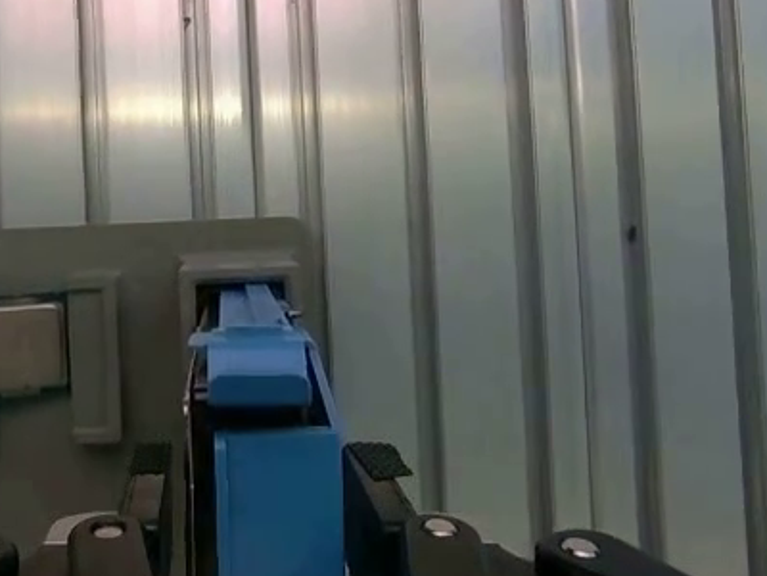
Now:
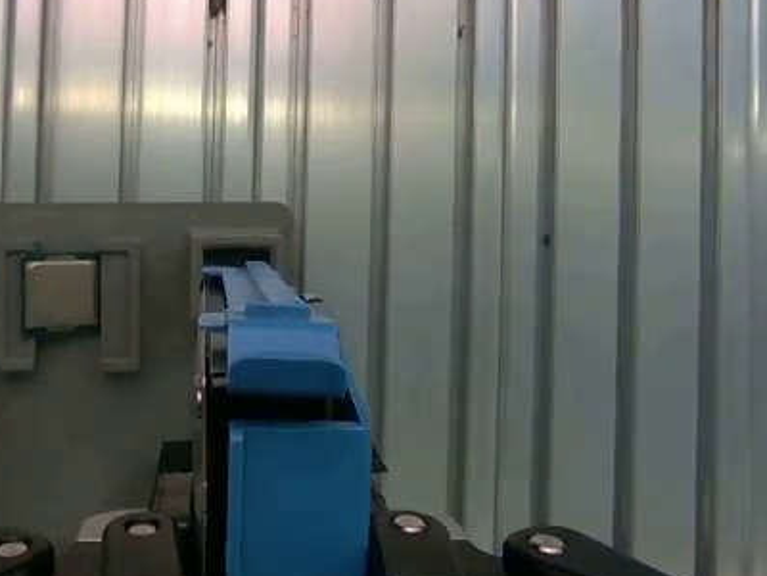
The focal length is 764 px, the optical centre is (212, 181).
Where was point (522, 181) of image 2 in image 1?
[597, 162]
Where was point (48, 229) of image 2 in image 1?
out of view
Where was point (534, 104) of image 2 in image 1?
[603, 63]
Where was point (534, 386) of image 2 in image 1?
[632, 423]
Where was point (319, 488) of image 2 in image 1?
moved
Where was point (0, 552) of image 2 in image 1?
on the gripper
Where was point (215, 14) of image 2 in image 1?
out of view
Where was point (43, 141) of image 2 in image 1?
out of view
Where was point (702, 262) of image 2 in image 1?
out of view
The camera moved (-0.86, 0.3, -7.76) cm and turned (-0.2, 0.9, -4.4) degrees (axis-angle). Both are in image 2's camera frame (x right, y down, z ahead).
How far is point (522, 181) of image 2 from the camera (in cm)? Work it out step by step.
Same point in image 1: (597, 162)
Lens distortion: small
With the camera's turn undone = (597, 162) rotated by (0.2, -0.9, 4.4) degrees = (583, 188)
Disparity in x = 583 − 522 = 61 px
Pixels from centre = 583 − 212 = 371 px
Depth = (focal length × move right − pixels from centre × move ahead) / disparity = (764 × (-0.86) − 371 × (-7.76)) / 61 = (-657.04 − (-2878.96)) / 61 = 2221.92 / 61 = 36.4 cm
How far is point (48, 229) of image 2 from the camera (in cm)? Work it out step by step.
Same point in image 1: out of view, so can't triangulate
Depth ≈ 35.1 cm
